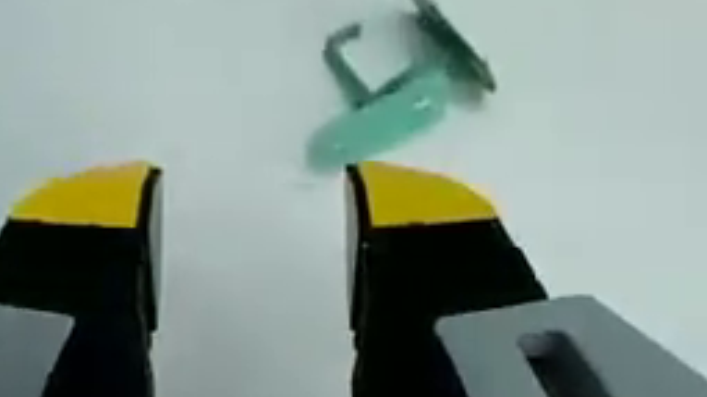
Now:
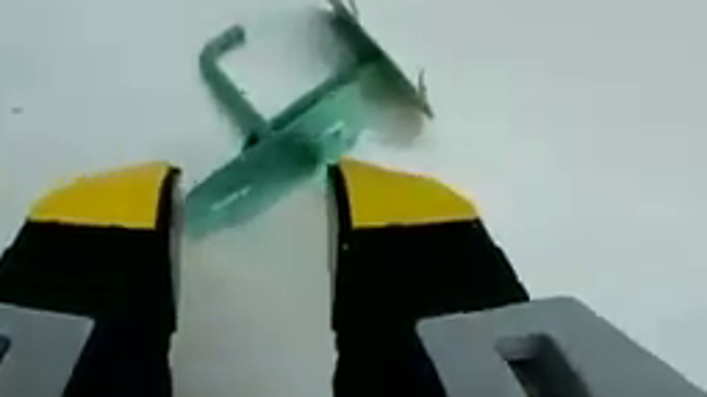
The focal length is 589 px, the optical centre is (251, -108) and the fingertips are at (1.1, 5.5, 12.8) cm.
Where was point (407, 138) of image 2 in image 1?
[475, 111]
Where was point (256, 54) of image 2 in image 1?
[367, 44]
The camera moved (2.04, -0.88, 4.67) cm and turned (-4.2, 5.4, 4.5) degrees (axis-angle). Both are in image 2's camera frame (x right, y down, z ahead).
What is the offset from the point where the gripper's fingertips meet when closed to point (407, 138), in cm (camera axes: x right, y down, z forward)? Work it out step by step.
In image 1: (475, 111)
Lens distortion: large, but it has little effect on this depth
Without the rotation = (475, 111) rotated by (4.2, -5.4, -4.5) degrees = (423, 42)
Parallax in y = 42 - 138 = -96 px
Pixels from centre = 42 - (-108) = 150 px
Depth = (focal length · move down - pixels from centre · move ahead) / parallax = (589 · (-0.88) - 150 · 4.67) / (-96) = (-518.32 - 700.5) / (-96) = -1218.82 / (-96) = 12.7 cm
Right of the camera ≈ 3.7 cm
Down from the camera ≈ 5.8 cm
From the fingertips = (right, down, depth) - fingertips = (3.7, 5.8, 12.7) - (1.1, 5.5, 12.8) = (2.6, 0.3, -0.1) cm
If I closed now, would that point be between the fingertips? maybe
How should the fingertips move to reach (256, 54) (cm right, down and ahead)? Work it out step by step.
In image 1: (367, 44)
Lens distortion: small
Without the rotation = (367, 44) rotated by (4.2, -5.4, -4.5) degrees = (318, -10)
Parallax in y = -10 - 54 = -64 px
Pixels from centre = -10 - (-108) = 98 px
Depth = (focal length · move down - pixels from centre · move ahead) / parallax = (589 · (-0.88) - 98 · 4.67) / (-64) = (-518.32 - 457.66) / (-64) = -975.98 / (-64) = 15.2 cm
Right of the camera = (x - centre x) · depth / focal length = (256 - 251) · 15.2 / 589 = 0.1 cm
Down from the camera = (y - centre y) · depth / focal length = (54 - (-108)) · 15.2 / 589 = 4.2 cm
From the fingertips = (right, down, depth) - fingertips = (0.1, 4.2, 15.2) - (1.1, 5.5, 12.8) = (-1.0, -1.3, 2.4) cm
If I closed now, would that point be between the fingertips? no
